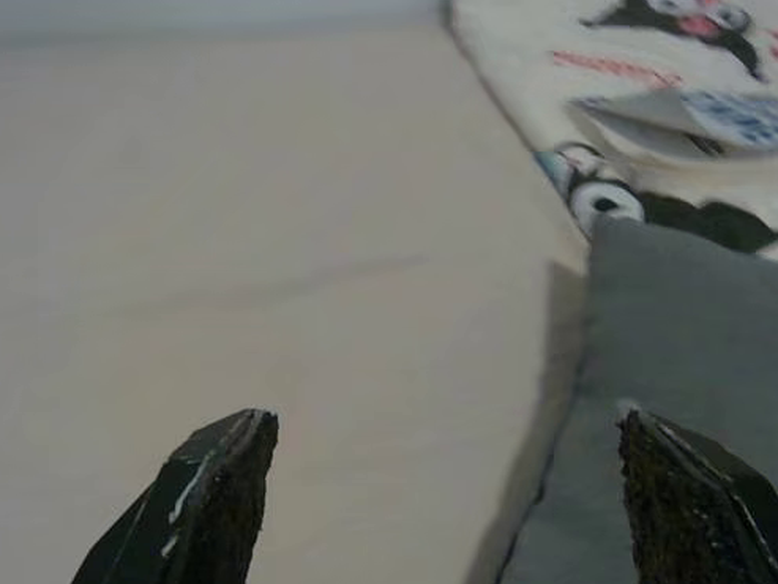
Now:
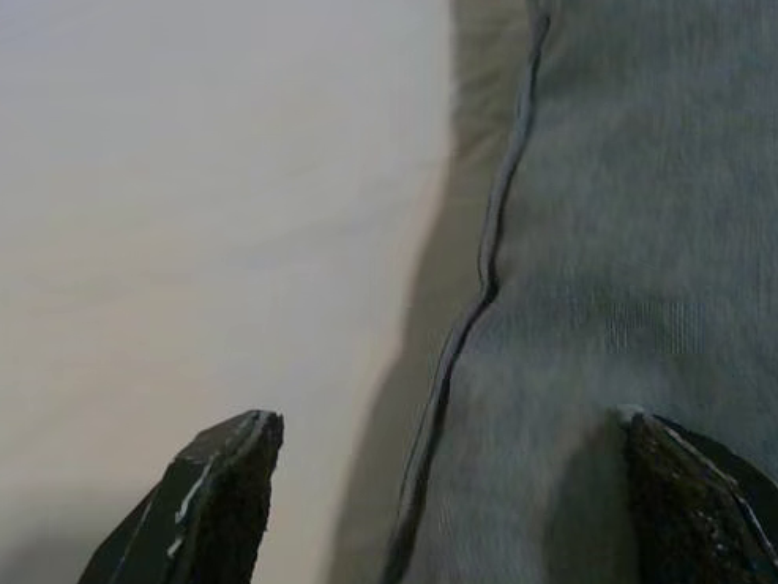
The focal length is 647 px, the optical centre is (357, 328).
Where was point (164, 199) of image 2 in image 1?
[371, 413]
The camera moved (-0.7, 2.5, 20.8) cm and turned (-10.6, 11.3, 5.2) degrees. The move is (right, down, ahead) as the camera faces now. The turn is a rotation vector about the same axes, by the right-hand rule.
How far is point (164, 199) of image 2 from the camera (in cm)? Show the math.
Match in image 1: (371, 413)
Lens distortion: small
With the camera's turn undone = (371, 413) rotated by (10.6, -11.3, -5.2) degrees = (245, 297)
Shift in y = 297 - 199 = 98 px
Pixels from centre = 297 - 328 = -31 px
Depth = (focal length * move down - pixels from centre * move ahead) / shift = (647 * 2.5 - (-31) * 20.8) / 98 = (1617.5 - (-644.8)) / 98 = 2262.3 / 98 = 23.1 cm
